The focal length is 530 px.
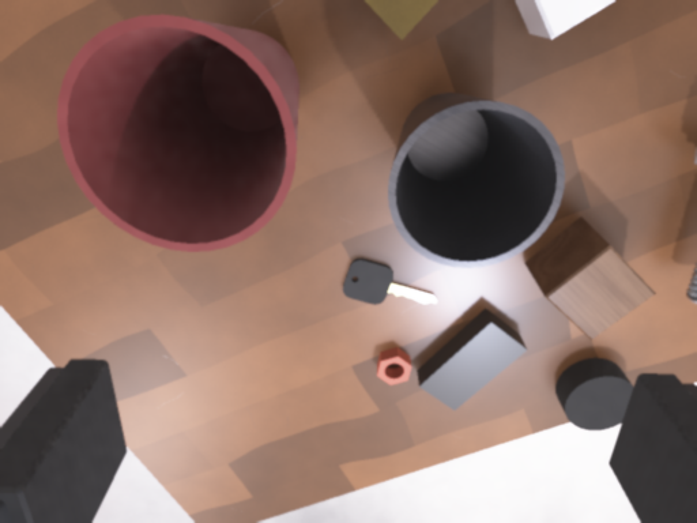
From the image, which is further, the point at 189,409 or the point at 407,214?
the point at 189,409

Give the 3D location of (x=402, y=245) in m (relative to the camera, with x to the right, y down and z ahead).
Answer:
(0.030, -0.009, 0.301)

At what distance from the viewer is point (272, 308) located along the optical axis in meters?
0.32

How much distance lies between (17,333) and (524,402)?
3.928 feet

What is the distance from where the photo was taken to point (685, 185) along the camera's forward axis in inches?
11.11

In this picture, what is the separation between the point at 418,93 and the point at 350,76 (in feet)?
0.11

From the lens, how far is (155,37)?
0.17m

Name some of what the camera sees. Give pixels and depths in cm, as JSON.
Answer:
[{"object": "cup", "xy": [474, 180], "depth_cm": 26.9}, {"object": "nut", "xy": [396, 372], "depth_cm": 33.6}, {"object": "block", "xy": [470, 360], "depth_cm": 31.7}, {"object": "cap", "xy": [594, 394], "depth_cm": 32.3}, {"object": "key", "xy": [377, 283], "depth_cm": 30.9}, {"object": "cube", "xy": [587, 279], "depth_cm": 26.4}]

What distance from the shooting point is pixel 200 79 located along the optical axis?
25.7cm

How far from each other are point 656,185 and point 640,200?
0.01 m

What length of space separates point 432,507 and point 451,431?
3.918 ft

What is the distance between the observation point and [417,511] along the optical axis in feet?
4.68

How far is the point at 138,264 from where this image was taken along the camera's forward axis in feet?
1.02

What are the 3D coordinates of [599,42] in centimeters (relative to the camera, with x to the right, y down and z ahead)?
(11.8, -10.3, 25.2)

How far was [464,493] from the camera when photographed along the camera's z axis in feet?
4.57

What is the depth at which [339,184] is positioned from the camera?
0.937ft

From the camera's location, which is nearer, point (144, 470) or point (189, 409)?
point (189, 409)

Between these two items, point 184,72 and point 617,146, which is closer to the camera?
point 184,72
